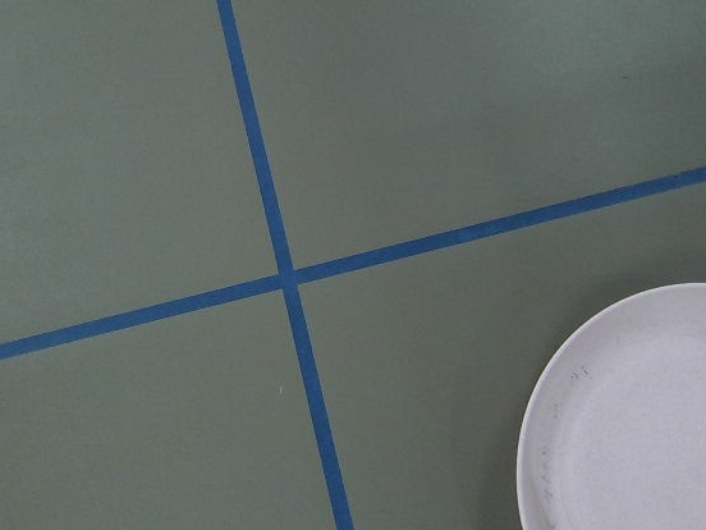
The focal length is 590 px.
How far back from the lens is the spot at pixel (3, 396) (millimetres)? 379mm
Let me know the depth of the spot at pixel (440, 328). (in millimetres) 377mm
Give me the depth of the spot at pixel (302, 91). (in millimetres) 411mm
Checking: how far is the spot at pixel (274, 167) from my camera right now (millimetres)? 401mm
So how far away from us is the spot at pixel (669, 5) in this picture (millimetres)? 412mm
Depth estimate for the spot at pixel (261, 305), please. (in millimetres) 383mm
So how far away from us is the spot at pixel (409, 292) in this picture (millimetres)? 382mm
